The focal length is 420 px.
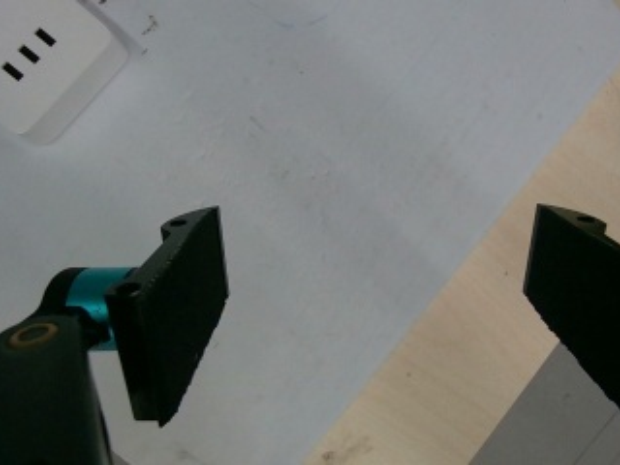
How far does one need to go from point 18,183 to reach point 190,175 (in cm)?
11.1

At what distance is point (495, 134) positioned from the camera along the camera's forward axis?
31.6 centimetres

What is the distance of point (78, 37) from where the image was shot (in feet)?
0.861

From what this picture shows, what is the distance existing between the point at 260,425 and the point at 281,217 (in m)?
0.150

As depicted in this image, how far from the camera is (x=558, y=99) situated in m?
0.321

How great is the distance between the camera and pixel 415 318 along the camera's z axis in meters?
0.311

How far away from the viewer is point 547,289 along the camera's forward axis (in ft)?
0.331

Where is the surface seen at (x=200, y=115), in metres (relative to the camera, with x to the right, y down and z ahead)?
(-0.076, -0.082, 0.298)

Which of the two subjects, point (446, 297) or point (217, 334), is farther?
point (446, 297)

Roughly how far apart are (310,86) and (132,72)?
0.122 metres

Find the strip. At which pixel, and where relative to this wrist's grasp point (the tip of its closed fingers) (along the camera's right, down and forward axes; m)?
[16,59], offset (-0.190, -0.112, 0.148)

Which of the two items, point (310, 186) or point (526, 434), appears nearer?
point (310, 186)

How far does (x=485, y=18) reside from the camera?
315 mm

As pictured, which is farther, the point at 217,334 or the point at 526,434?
the point at 526,434

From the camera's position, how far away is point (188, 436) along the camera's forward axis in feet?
0.983

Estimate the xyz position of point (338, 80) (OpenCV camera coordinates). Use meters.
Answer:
(0.021, -0.111, 0.306)

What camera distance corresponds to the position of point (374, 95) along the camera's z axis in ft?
1.011

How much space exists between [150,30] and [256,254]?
171 millimetres
